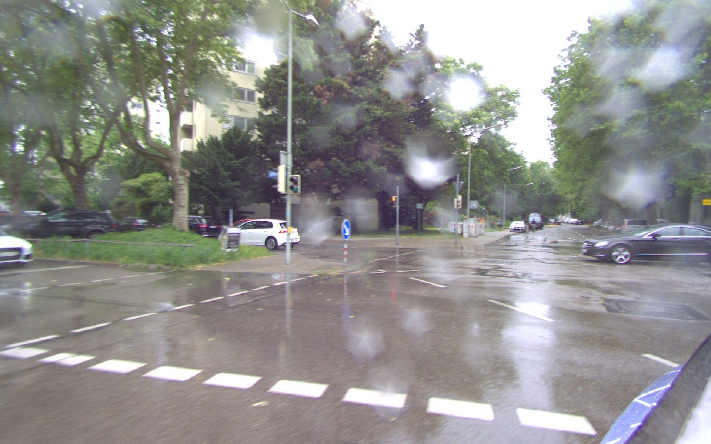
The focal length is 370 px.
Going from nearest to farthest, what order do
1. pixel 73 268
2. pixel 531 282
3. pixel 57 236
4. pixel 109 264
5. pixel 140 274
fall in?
pixel 531 282 < pixel 140 274 < pixel 73 268 < pixel 109 264 < pixel 57 236

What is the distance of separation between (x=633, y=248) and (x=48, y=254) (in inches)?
807

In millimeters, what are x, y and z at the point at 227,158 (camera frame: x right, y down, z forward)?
(-9650, -4440, 28699)

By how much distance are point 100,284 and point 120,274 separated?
1.55 metres

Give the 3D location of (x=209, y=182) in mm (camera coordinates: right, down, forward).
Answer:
(-10667, -2577, 27763)

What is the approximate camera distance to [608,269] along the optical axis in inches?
426

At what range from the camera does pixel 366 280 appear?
453 inches

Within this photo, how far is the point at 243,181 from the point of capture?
29734 millimetres

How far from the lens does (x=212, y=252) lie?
524 inches

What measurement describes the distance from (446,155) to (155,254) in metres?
24.7

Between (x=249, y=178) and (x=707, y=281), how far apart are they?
26731 millimetres

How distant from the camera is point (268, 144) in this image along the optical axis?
29584 millimetres

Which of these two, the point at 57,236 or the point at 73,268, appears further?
the point at 57,236

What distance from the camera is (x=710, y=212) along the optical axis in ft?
126

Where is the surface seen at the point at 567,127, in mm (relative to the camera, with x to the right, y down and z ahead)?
(18949, -7613, 32203)

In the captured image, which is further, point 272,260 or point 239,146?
point 239,146

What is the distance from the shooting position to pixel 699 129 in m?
23.8

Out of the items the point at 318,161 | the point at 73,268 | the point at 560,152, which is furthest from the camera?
the point at 560,152

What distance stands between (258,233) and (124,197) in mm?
38043

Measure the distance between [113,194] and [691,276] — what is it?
58321 mm

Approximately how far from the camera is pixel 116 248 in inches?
482

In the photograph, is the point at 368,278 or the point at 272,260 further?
the point at 272,260

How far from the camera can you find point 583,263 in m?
12.1
